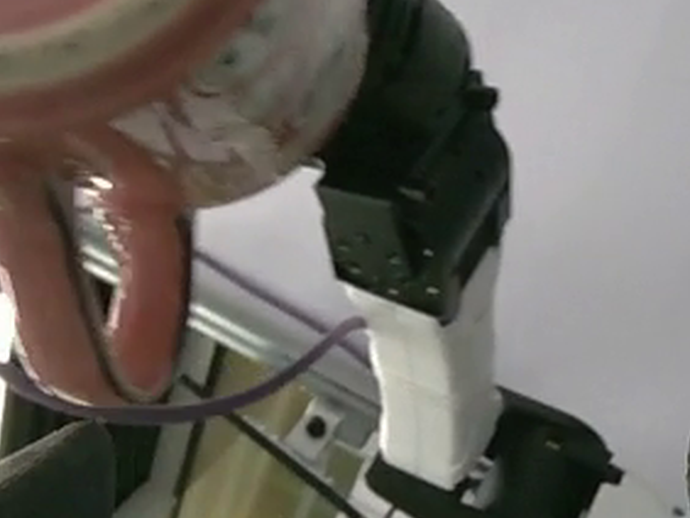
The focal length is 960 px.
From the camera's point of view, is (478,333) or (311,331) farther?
(311,331)

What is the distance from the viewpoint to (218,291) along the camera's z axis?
1.022 meters

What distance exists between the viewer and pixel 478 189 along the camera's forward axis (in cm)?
39.7

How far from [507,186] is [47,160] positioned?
30.1cm

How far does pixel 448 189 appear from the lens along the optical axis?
1.255ft

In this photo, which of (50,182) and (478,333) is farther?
(478,333)

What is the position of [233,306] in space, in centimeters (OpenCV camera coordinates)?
(-11.5, 5.1, 101.5)

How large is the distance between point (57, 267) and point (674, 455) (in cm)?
81.9

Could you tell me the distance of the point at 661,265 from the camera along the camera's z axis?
80.3 centimetres

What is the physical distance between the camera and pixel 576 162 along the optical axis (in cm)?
80.0

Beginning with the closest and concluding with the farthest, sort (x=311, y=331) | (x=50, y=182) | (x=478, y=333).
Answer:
(x=50, y=182) → (x=478, y=333) → (x=311, y=331)

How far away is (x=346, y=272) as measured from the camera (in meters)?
0.422

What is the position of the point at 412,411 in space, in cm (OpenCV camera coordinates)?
(3.7, 8.3, 51.6)

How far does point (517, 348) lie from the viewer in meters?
0.900

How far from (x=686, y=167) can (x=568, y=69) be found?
4.87 inches

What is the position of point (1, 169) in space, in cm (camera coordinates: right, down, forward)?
(-4.9, -1.3, 14.2)

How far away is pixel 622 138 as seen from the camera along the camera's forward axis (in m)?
0.774

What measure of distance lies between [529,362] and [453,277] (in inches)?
20.55

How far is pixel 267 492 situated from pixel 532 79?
3.434 metres

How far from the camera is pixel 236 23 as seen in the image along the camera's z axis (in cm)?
12.6

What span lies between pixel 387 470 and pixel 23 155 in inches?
17.84

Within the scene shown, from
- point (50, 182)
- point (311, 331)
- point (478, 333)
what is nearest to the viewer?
point (50, 182)
